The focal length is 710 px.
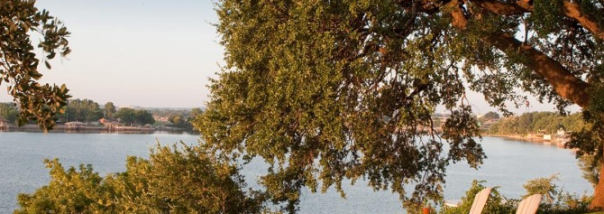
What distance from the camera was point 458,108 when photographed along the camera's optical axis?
15.2 meters

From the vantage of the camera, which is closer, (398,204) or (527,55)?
(527,55)

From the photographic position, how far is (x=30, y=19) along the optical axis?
3.93m

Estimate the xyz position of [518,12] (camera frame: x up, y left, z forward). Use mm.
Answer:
(1851, -4239, 13988)

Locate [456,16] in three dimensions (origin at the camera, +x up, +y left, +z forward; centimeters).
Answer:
(170, -291, 1346)

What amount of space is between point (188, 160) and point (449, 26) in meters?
5.45

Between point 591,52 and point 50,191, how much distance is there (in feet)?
50.4

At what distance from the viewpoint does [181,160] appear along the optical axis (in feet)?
44.8

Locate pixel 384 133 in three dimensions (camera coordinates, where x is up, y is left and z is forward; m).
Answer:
(-0.49, -1.54, 13.30)

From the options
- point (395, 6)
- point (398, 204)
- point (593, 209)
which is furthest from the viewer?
point (398, 204)

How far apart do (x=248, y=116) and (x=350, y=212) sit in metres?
19.7

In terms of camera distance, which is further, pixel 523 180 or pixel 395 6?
pixel 523 180

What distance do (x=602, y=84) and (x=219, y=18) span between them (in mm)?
6902

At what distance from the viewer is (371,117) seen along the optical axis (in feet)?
41.0

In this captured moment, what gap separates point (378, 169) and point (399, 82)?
230 cm

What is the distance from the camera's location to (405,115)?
41.8 ft

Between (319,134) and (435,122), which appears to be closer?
(319,134)

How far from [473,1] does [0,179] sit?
4562cm

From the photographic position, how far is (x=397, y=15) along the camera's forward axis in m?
12.1

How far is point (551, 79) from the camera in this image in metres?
13.6

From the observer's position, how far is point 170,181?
13480 mm

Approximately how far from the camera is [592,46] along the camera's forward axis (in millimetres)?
15363

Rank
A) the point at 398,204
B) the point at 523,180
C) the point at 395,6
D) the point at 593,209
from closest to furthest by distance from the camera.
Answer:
the point at 395,6, the point at 593,209, the point at 398,204, the point at 523,180
